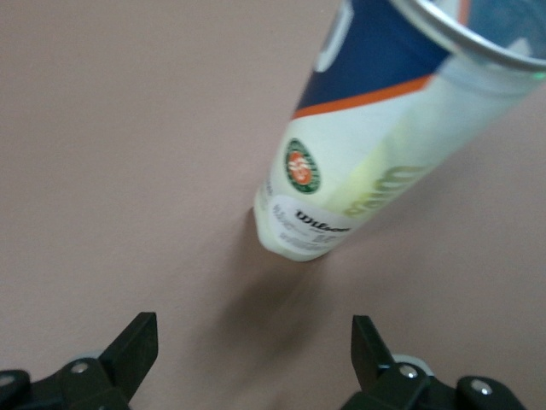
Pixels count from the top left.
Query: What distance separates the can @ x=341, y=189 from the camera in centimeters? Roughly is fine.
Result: around 16 cm
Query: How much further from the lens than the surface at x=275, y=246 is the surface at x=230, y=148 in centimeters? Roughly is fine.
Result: around 5 cm
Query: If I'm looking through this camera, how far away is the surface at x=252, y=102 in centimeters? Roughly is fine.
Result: around 32 cm
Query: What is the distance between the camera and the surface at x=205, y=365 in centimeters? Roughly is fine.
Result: around 22 cm
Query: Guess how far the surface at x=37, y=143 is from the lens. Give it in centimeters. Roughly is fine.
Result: around 25 cm
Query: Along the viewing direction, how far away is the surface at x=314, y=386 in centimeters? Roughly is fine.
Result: around 23 cm
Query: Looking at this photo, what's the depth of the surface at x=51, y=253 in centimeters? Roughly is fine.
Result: around 23 cm
